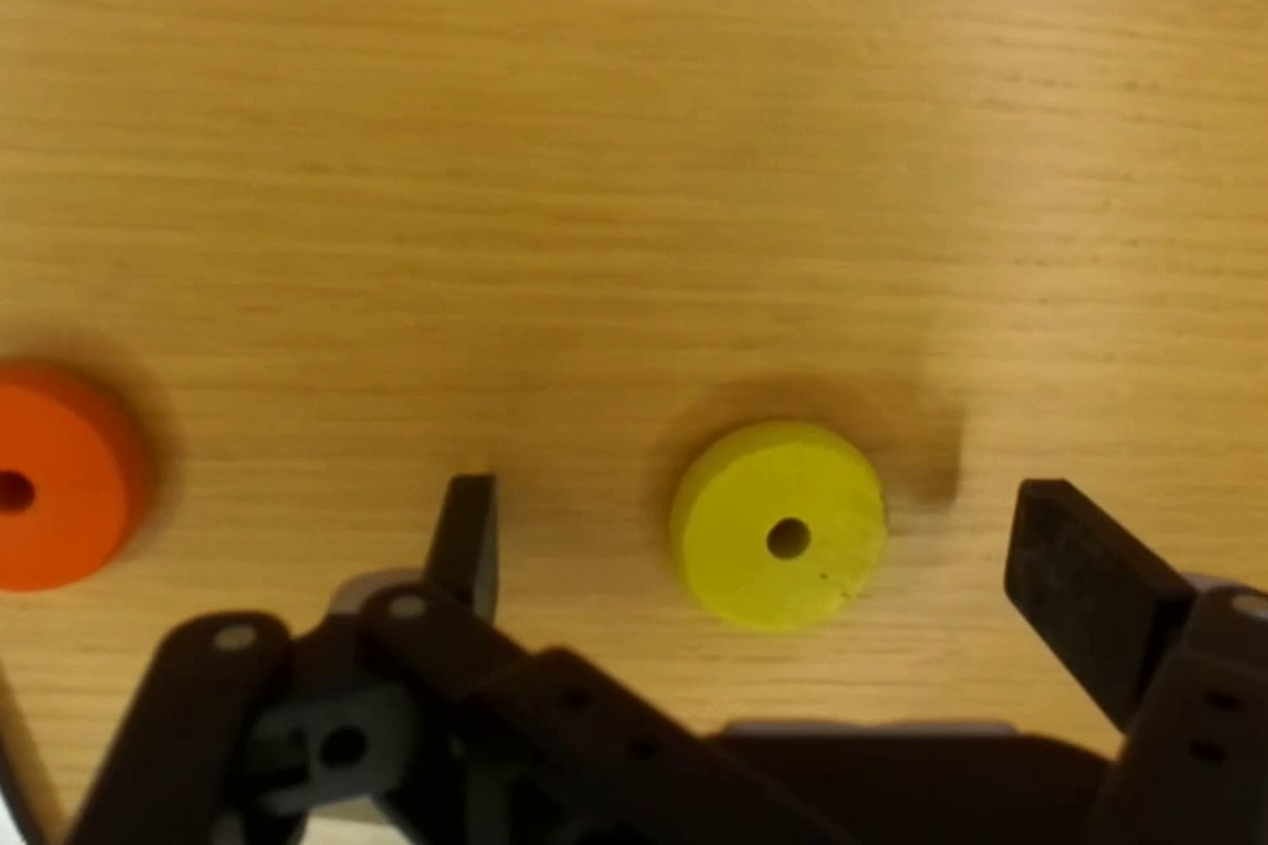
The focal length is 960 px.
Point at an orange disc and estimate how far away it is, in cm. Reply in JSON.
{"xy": [15, 455], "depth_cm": 14.6}
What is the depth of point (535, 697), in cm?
9.2
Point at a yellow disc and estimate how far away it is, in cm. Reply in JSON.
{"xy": [778, 515], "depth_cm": 15.9}
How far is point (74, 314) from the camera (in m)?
0.15
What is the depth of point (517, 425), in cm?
16.2
